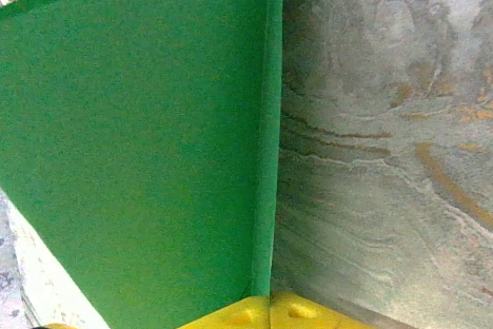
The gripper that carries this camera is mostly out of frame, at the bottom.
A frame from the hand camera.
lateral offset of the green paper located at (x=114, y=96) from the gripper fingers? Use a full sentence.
The TCP must translate sideways to align with the green paper, by 29 millimeters to the left.
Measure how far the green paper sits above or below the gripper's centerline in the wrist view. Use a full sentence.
In the tool frame, the up-or-down offset from the tool line to the green paper is 50 millimeters up.
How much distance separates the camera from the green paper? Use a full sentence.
The depth of the green paper is 76 millimeters.
